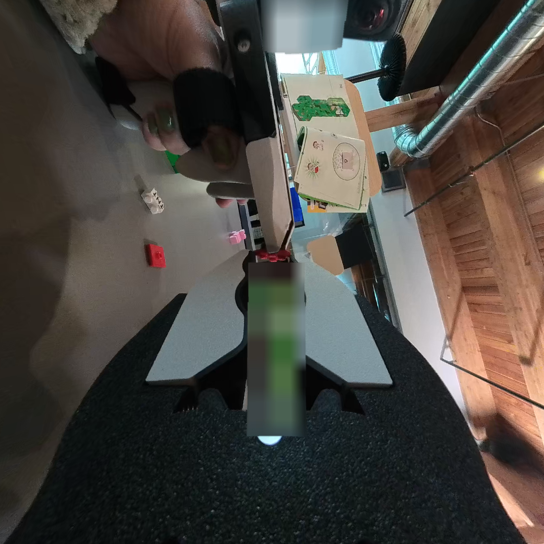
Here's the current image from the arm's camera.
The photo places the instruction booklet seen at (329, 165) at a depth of 525 mm.
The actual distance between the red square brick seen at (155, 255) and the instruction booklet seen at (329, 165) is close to 482 mm.
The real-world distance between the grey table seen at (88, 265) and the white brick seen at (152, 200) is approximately 76 mm.
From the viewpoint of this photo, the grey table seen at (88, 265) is 112 mm away.
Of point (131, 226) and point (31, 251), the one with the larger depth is point (131, 226).
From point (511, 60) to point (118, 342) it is 2924 mm.
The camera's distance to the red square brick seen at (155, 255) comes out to 164 mm.
